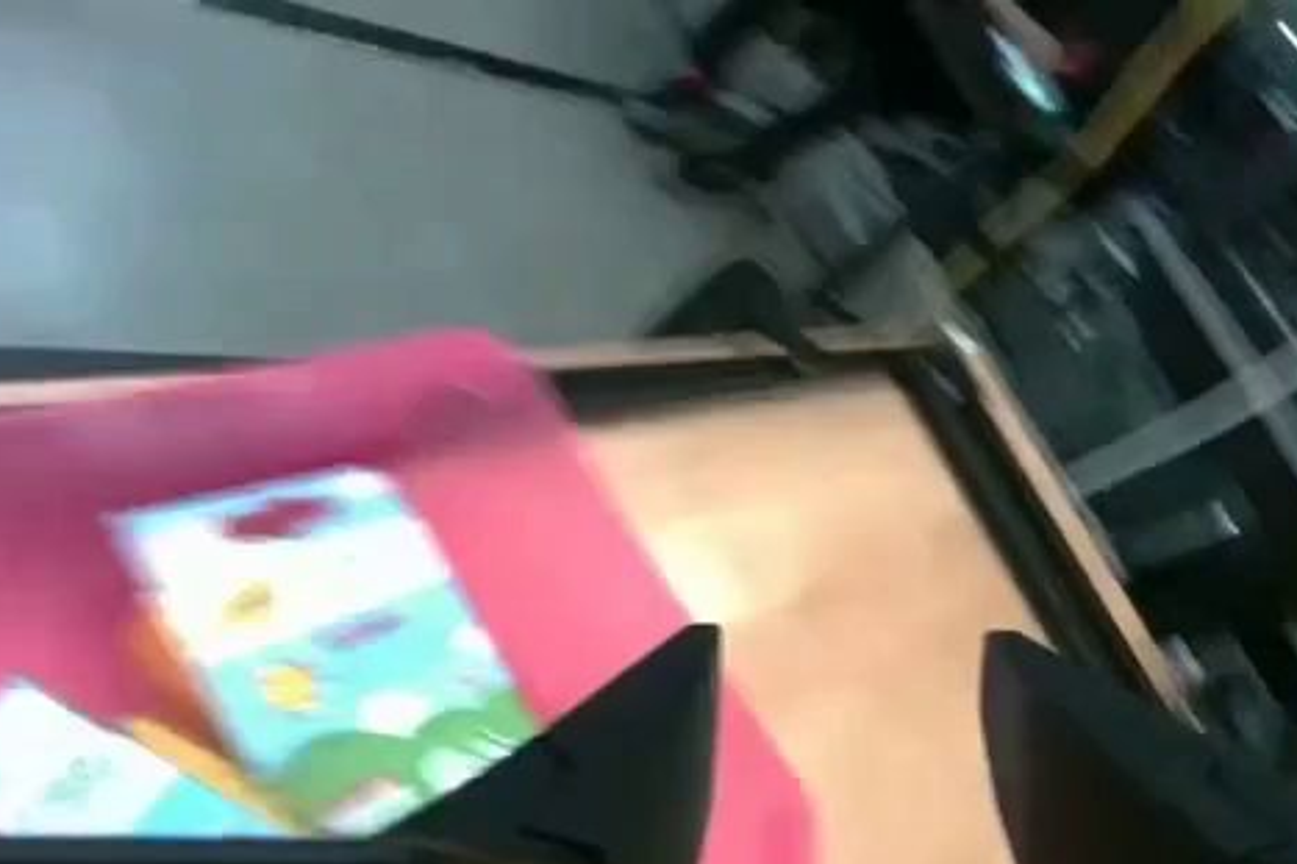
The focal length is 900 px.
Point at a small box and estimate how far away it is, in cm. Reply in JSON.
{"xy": [306, 607], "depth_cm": 22.6}
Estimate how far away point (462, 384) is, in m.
0.27
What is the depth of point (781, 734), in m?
0.37
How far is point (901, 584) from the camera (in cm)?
49.8
